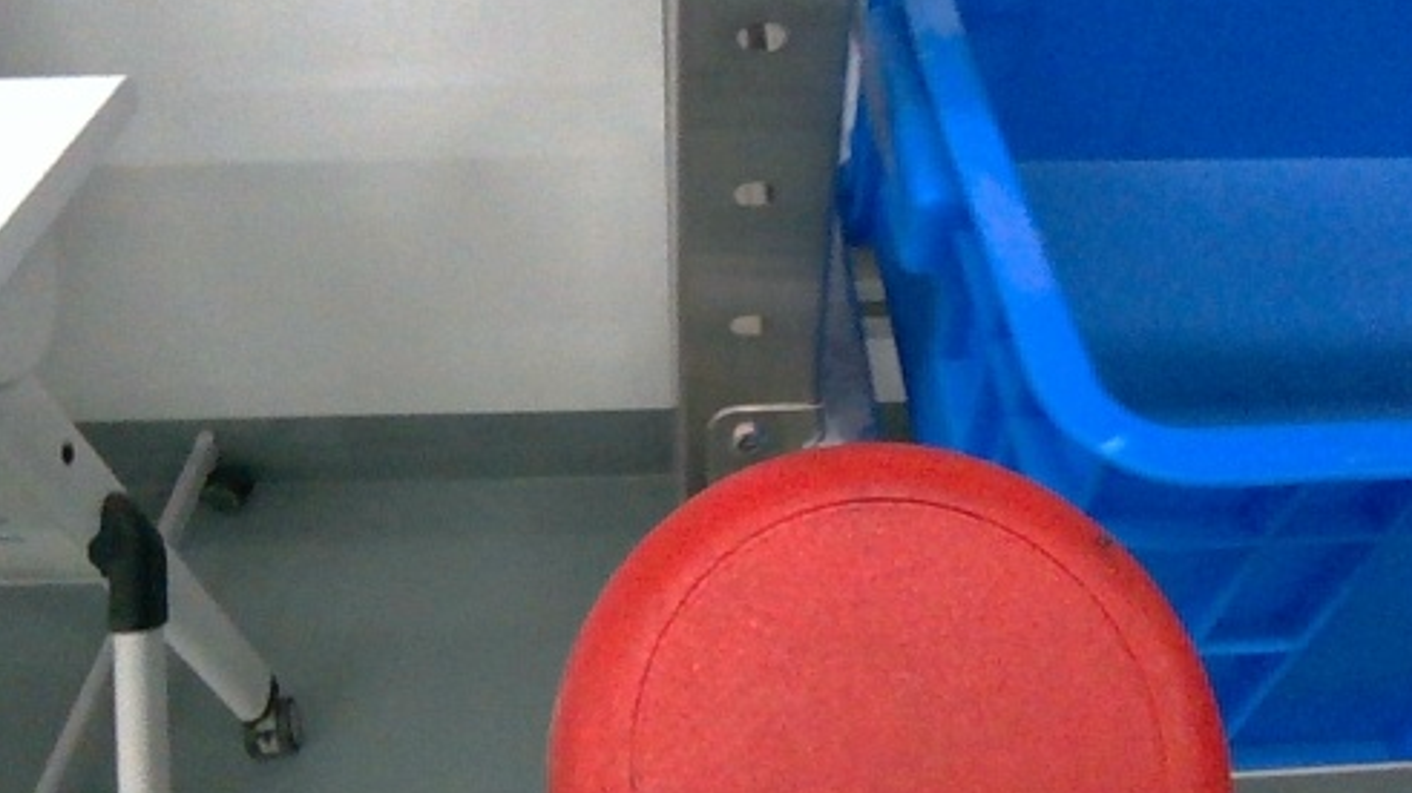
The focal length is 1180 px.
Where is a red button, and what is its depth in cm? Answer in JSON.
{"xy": [890, 765], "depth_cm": 6.1}
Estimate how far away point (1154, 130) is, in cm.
54.2
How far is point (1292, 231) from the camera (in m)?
0.53
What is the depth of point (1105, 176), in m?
0.55
